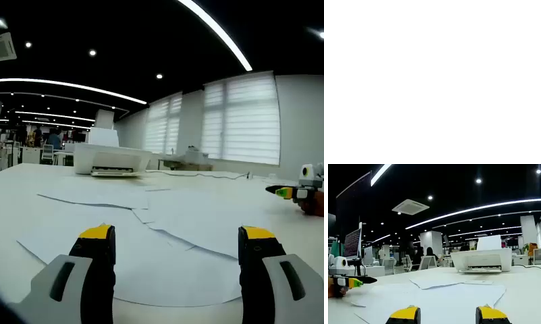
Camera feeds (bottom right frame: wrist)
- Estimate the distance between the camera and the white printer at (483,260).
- 72.2 centimeters
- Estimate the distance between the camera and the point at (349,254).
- 85.0 centimeters
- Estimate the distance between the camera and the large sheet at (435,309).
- 24.1 centimeters
